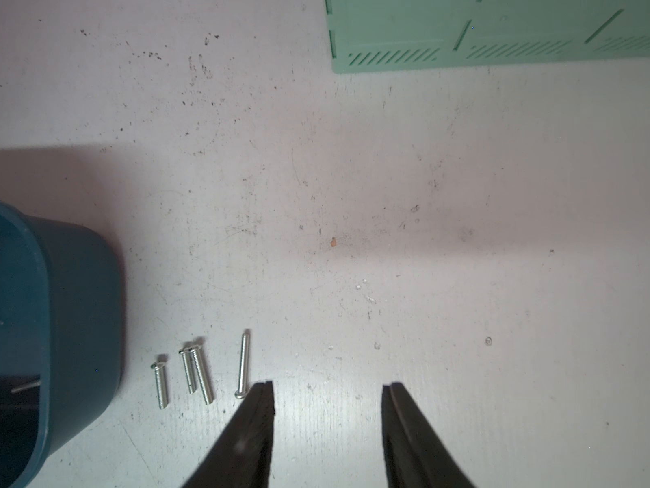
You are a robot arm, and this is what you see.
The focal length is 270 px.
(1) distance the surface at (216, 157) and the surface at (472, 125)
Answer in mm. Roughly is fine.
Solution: I get 196 millimetres.
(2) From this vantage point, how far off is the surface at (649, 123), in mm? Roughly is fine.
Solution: Maybe 183 millimetres.
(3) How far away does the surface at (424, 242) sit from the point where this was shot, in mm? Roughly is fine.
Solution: Roughly 199 millimetres from the viewpoint.
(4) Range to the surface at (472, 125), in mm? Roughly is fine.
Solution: 196 millimetres.
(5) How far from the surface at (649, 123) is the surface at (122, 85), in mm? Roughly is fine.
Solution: Estimated: 398 millimetres.
